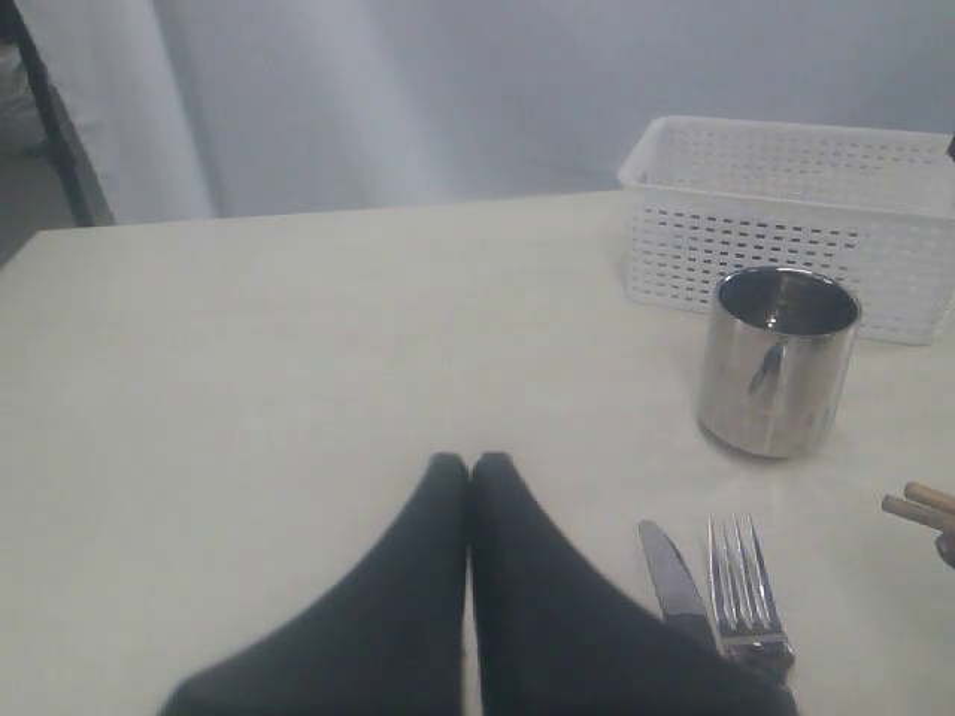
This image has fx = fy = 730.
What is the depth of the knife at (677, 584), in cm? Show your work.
True span ≈ 1.8 cm
Edges: (655, 592), (693, 580)
Span in the image = √((693 - 655)² + (592 - 580)²) = 40 px
Depth = focal length × true span / span in the image = 730 × 1.8 / 40 = 32.9 cm
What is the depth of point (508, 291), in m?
0.552
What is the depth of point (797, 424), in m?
0.367
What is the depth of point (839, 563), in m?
0.331
